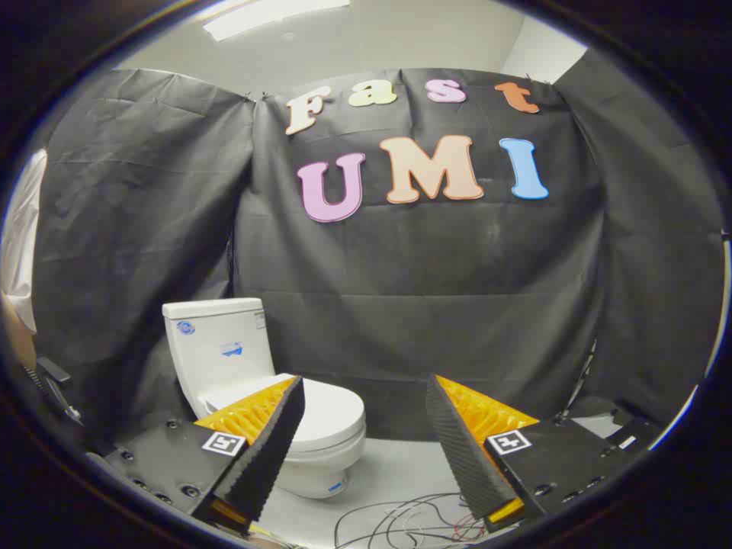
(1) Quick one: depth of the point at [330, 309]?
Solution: roughly 93.2 cm
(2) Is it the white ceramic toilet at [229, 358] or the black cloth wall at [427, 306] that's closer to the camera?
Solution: the white ceramic toilet
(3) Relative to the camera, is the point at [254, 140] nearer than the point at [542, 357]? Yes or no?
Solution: no
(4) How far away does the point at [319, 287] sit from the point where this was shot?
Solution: roughly 94.4 cm
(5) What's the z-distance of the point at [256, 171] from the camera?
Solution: roughly 100.1 cm
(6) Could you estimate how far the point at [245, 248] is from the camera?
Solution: roughly 100.8 cm
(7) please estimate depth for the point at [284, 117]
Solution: roughly 95.4 cm
